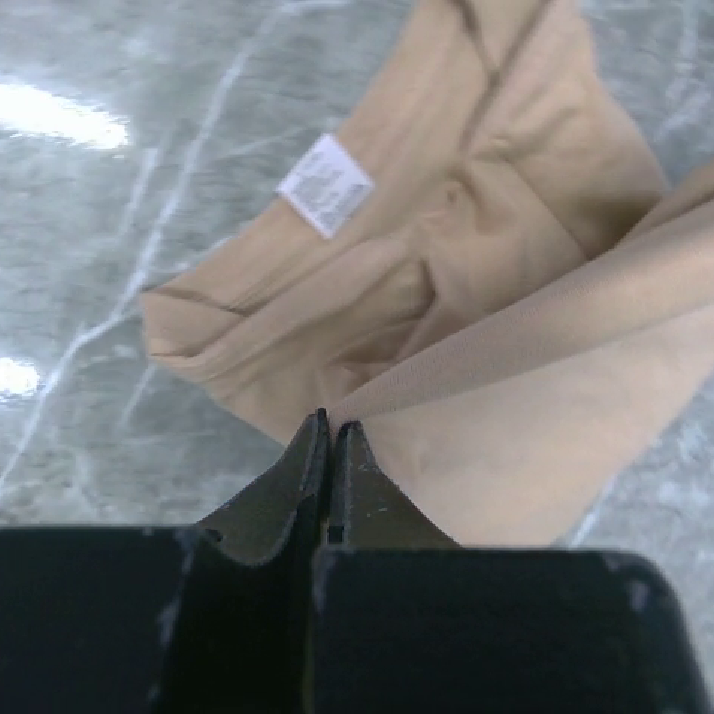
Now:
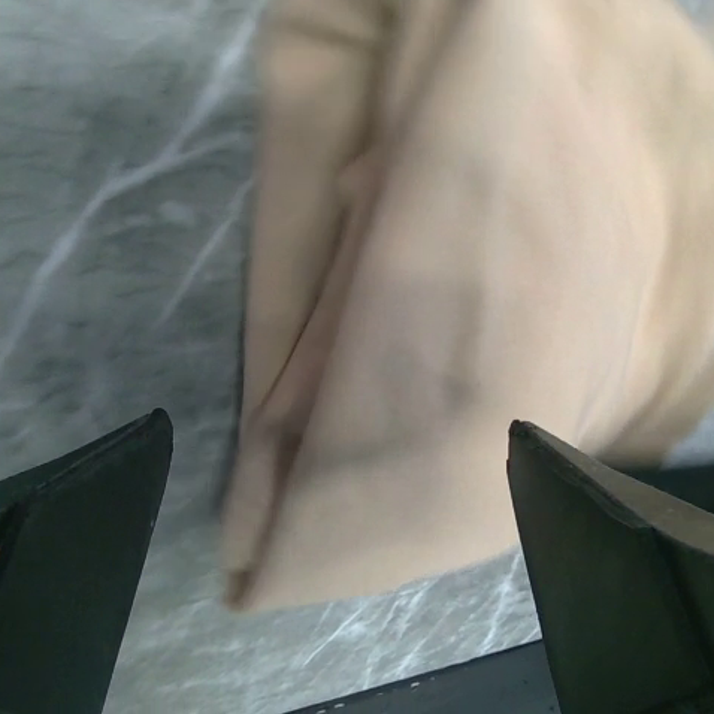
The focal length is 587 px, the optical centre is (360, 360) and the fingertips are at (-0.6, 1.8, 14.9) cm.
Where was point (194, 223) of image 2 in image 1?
[137, 357]
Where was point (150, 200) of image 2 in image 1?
[105, 345]
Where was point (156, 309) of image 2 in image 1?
[118, 415]
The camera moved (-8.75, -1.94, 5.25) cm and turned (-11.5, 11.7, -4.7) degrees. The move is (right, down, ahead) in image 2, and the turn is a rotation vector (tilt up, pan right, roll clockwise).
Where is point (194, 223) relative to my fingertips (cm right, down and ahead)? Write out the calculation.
Match in image 1: (137, 357)
Lens distortion: small
With the camera's turn undone = (137, 357) rotated by (11.5, -11.7, 4.7) degrees = (-16, 204)
Parallax in x = -16 − 194 = -210 px
Pixels from centre = -16 − 360 = -376 px
Depth = (focal length × move right − pixels from centre × move ahead) / parallax = (587 × (-8.75) − (-376) × 5.25) / (-210) = (-5136.25 − (-1974)) / (-210) = -3162.25 / (-210) = 15.1 cm
Right of the camera = (x − centre x) × depth / focal length = (194 − 360) × 15.1 / 587 = -4.3 cm
Down from the camera = (y − centre y) × depth / focal length = (223 − 360) × 15.1 / 587 = -3.5 cm
Offset = (right, down, depth) − fingertips = (-4.3, -3.5, 15.1) − (-0.6, 1.8, 14.9) = (-3.7, -5.3, 0.2) cm
If I closed now, would that point be between the fingertips? no
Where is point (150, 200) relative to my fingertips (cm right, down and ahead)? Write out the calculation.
Match in image 1: (105, 345)
Lens distortion: small
With the camera's turn undone = (105, 345) rotated by (11.5, -11.7, 4.7) degrees = (-58, 185)
Parallax in x = -58 − 150 = -208 px
Pixels from centre = -58 − 360 = -418 px
Depth = (focal length × move right − pixels from centre × move ahead) / parallax = (587 × (-8.75) − (-418) × 5.25) / (-208) = (-5136.25 − (-2194.5)) / (-208) = -2941.75 / (-208) = 14.1 cm
Right of the camera = (x − centre x) × depth / focal length = (150 − 360) × 14.1 / 587 = -5.0 cm
Down from the camera = (y − centre y) × depth / focal length = (200 − 360) × 14.1 / 587 = -3.8 cm
Offset = (right, down, depth) − fingertips = (-5.0, -3.8, 14.1) − (-0.6, 1.8, 14.9) = (-4.4, -5.6, -0.8) cm
If I closed now, would that point be between the fingertips? no
